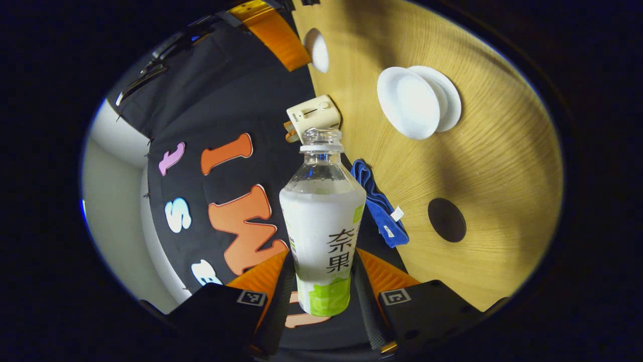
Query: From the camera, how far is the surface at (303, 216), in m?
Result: roughly 0.088 metres
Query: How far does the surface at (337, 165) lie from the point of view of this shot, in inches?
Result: roughly 4.0 inches
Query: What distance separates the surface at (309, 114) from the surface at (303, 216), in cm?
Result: roughly 47.2 centimetres
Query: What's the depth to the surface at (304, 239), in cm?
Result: roughly 9.4 centimetres
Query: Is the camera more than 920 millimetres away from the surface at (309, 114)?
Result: no
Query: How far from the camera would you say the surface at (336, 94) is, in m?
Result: roughly 0.422 metres
